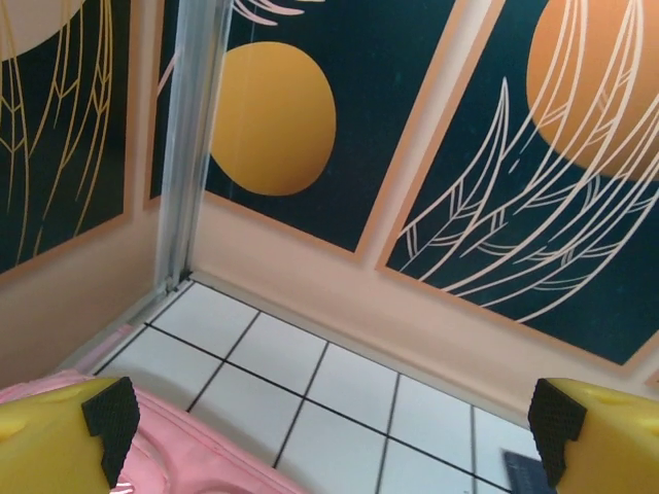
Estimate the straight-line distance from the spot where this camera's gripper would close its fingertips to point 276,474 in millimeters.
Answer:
267

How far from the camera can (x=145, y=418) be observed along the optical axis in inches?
12.36

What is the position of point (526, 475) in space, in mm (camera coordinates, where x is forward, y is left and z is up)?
(446, -220, -251)

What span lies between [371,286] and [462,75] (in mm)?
267

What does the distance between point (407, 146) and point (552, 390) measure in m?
0.38

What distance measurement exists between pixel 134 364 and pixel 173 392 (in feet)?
0.18

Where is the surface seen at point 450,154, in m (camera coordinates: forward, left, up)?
(0.433, -0.131, 0.101)

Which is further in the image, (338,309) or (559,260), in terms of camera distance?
(338,309)

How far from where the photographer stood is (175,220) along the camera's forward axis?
0.53m

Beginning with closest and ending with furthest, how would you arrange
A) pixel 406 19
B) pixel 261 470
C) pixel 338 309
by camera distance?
1. pixel 261 470
2. pixel 406 19
3. pixel 338 309

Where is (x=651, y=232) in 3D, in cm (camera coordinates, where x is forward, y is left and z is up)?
(41.2, -33.1, 1.8)

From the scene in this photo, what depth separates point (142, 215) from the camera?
49.0cm

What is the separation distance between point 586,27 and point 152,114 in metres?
0.42

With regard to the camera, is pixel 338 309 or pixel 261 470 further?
pixel 338 309

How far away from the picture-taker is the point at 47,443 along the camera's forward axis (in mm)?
66

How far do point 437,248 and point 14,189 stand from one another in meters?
0.41

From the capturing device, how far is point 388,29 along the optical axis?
395 mm

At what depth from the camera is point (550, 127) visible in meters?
0.40

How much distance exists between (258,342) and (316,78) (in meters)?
0.32

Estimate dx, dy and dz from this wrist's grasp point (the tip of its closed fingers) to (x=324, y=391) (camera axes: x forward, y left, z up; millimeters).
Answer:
(374, 5, -129)

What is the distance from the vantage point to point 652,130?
1.227 ft

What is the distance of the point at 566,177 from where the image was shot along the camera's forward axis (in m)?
0.41

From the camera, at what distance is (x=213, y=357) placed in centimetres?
46.7

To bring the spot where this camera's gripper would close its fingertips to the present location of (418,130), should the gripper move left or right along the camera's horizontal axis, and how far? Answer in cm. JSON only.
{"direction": "right", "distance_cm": 9.5}

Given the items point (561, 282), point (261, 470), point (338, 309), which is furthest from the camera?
point (338, 309)

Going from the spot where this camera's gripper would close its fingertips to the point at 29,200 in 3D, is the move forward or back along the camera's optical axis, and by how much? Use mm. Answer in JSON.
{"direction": "forward", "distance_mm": 240}
